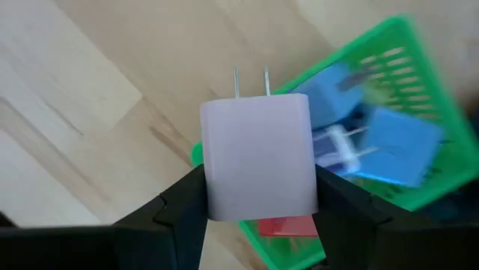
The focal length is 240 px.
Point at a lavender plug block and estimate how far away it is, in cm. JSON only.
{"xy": [257, 154], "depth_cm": 8.7}
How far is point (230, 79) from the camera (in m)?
0.201
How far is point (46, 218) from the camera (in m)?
0.234
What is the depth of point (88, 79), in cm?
20.6
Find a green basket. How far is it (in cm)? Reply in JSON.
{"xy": [389, 67], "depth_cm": 16.1}
